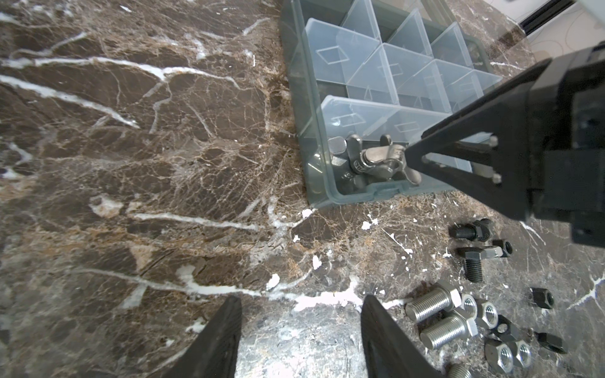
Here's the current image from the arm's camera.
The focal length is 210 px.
From the fingertips, the distance to the silver screw seen at (444, 298) comes to 18cm.
